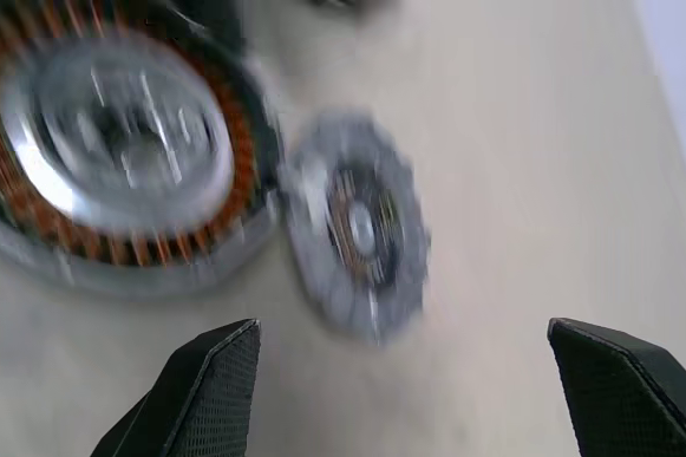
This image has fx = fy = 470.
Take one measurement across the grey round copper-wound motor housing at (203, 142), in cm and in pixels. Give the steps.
Real span ~ 8.3 cm
Endpoints: (178, 293), (221, 43)
Span in the image = sqrt((221 - 178)**2 + (293 - 43)**2) = 254 px
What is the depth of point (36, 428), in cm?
11.5
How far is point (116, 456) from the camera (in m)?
0.06
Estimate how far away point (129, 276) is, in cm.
12.7
